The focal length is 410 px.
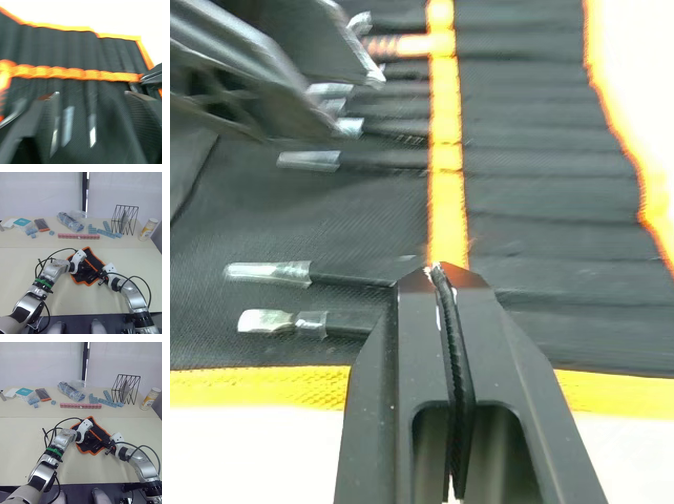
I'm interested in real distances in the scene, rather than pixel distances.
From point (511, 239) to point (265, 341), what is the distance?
75 millimetres

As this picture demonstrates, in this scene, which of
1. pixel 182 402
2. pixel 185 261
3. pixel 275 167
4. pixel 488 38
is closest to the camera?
pixel 182 402

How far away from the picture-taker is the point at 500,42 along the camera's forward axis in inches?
7.38

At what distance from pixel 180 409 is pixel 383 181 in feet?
0.290

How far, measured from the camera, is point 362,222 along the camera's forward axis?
0.129 metres

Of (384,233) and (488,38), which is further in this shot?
(488,38)

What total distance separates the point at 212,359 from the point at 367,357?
0.057 metres

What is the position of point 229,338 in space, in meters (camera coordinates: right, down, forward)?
(-0.051, 0.023, 0.105)

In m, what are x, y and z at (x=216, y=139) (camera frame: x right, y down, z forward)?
(-0.076, -0.041, 0.146)

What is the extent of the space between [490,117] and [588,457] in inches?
5.13

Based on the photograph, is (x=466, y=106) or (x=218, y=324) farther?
(x=466, y=106)

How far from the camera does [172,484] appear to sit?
0.278 ft

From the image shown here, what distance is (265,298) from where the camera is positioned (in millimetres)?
112

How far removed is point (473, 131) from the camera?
0.153 m

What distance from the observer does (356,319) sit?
107 mm

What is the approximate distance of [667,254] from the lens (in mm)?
122

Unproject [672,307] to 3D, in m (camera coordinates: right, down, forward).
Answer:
(0.066, 0.015, 0.112)

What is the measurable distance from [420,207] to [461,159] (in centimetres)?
2.5

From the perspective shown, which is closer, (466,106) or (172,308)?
(172,308)

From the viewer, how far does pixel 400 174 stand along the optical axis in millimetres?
140

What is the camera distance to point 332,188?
13.7 centimetres

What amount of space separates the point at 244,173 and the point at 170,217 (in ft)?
0.093

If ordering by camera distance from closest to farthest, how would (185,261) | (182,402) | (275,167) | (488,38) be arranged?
(182,402) < (185,261) < (275,167) < (488,38)
